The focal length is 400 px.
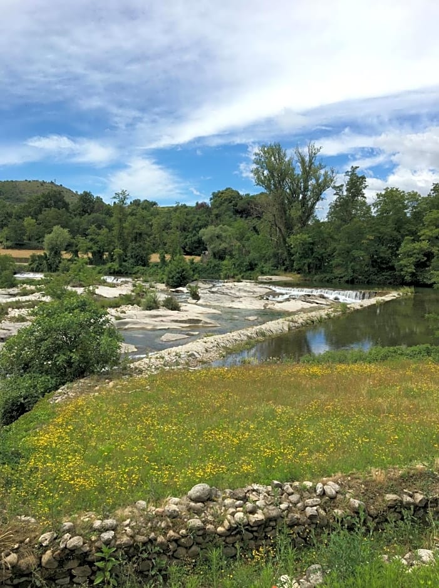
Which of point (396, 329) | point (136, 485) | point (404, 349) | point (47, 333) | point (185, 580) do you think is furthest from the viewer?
point (396, 329)

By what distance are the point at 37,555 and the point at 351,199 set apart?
7988cm

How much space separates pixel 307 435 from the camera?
10.0 metres

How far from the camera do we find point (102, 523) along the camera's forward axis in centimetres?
651

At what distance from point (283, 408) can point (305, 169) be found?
238 ft

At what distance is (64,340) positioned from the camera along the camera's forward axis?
16031 mm

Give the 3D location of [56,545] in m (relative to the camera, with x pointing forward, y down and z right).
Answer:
(6.16, 3.86, -2.50)

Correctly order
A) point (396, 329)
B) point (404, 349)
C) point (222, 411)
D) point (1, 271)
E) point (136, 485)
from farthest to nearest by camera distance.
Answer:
point (1, 271) → point (396, 329) → point (404, 349) → point (222, 411) → point (136, 485)

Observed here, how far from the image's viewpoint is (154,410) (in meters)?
11.9

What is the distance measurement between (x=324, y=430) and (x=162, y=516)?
5.11 meters

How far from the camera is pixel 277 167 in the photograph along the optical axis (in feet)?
254

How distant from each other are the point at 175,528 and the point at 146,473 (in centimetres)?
167

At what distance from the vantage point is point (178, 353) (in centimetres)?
2220

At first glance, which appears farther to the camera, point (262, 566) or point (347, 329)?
point (347, 329)

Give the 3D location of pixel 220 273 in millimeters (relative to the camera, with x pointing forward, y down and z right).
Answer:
(76875, -3892, 239)

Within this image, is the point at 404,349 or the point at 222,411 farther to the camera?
the point at 404,349

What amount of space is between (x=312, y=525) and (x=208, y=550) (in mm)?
1909

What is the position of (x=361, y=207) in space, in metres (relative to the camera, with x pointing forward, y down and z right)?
(72.56, -15.65, 25.55)

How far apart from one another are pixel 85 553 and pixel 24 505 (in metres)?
1.66

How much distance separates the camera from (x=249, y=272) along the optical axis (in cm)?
7669

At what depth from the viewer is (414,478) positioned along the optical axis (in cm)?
820

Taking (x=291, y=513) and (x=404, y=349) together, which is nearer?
(x=291, y=513)

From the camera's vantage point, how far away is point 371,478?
805 centimetres
